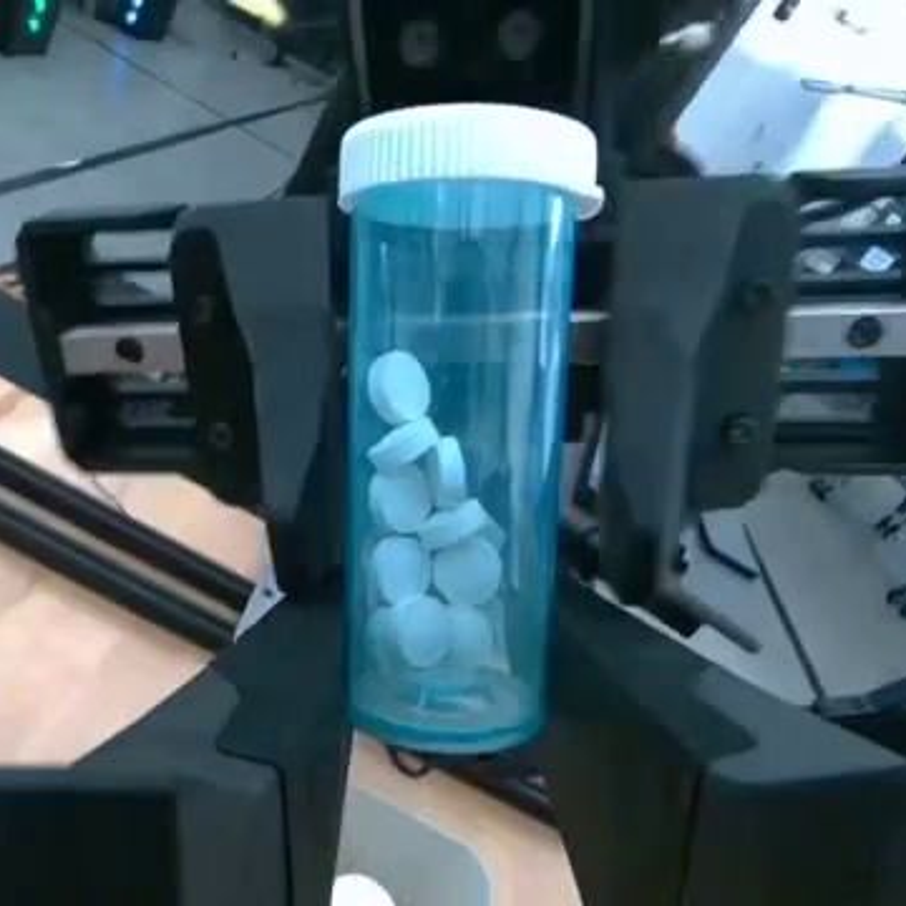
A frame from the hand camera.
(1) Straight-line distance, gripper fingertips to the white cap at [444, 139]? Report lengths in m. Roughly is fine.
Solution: 0.06m.
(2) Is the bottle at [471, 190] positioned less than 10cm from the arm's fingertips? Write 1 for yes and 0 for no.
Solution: 1
